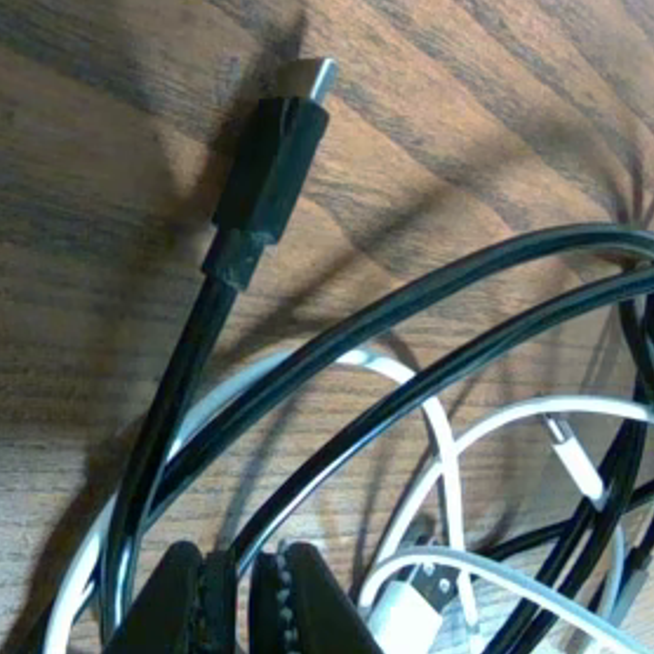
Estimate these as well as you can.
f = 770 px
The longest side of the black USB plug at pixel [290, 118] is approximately 1.3 in.
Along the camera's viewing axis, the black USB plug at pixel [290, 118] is 4.0 in out.
